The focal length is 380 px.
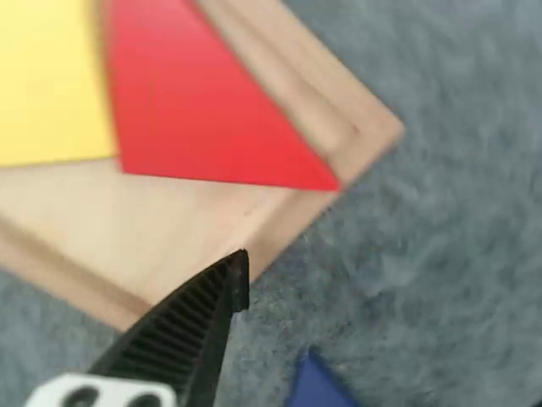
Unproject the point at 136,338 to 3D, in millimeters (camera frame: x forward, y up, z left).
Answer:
(89, -32, 30)

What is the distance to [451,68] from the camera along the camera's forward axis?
13.3cm

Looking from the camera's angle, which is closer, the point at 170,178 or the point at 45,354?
the point at 170,178

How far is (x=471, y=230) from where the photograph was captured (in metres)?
0.16

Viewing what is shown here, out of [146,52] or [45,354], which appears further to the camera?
[45,354]

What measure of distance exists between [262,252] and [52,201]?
7.9cm

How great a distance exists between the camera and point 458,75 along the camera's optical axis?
0.439 feet

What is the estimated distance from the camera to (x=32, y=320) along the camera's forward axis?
6.51 inches

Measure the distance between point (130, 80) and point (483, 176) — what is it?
13.5 centimetres

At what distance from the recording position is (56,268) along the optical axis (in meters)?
0.15

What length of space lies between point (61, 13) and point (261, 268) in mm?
108

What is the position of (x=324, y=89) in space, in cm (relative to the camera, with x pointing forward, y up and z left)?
(12.8, 3.6, -1.9)

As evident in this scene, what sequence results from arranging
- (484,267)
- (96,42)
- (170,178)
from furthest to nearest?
(484,267)
(170,178)
(96,42)

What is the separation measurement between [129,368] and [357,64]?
111mm

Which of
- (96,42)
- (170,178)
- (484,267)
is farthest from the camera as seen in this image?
(484,267)

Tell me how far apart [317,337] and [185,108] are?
0.12 m

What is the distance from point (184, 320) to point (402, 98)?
0.337ft

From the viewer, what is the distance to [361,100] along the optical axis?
0.13 meters

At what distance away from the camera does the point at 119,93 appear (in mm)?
126

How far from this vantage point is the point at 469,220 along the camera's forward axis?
0.16 metres

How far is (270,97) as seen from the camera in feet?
0.43

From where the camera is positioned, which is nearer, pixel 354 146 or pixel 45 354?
pixel 354 146

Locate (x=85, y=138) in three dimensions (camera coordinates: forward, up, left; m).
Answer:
(0.130, 0.020, 0.061)
